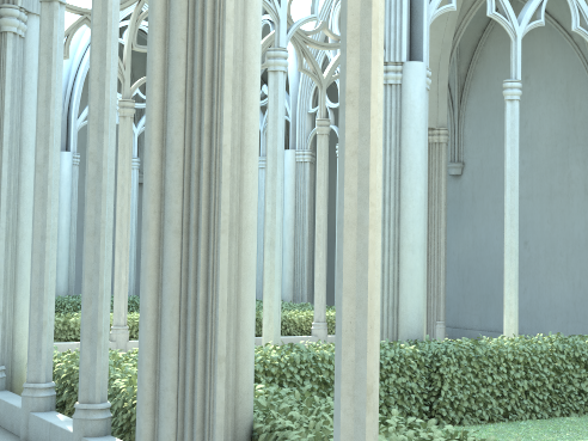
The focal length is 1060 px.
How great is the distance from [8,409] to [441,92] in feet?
36.0

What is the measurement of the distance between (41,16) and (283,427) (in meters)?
4.31

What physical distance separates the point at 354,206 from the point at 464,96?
2010 cm

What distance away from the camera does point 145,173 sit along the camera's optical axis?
579 cm

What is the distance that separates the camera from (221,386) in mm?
5605

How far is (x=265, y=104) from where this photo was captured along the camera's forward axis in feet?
77.4

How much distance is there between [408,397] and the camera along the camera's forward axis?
37.8 feet

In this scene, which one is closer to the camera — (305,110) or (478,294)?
(305,110)

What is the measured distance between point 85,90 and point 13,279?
19.0m

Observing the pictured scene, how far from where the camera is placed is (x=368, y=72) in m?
4.41

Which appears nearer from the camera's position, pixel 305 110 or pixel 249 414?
pixel 249 414

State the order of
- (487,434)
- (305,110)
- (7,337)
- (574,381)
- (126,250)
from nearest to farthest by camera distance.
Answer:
1. (7,337)
2. (487,434)
3. (574,381)
4. (126,250)
5. (305,110)

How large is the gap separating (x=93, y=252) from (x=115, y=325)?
8187 millimetres

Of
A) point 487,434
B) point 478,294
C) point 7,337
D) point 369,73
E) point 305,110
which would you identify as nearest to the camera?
point 369,73

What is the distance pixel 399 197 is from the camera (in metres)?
12.0

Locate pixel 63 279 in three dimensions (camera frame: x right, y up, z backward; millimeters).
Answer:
(-4981, -1264, -23284)

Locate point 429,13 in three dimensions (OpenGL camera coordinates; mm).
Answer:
(1595, 2430, -12334)

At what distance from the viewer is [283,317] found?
676 inches

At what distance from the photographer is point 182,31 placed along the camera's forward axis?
575 centimetres

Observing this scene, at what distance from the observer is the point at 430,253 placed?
17.9 m

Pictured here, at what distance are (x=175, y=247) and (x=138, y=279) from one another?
23.5m

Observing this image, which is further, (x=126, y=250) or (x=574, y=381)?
(x=126, y=250)

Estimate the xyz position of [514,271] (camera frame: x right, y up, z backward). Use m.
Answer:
(2.70, -0.63, -12.92)
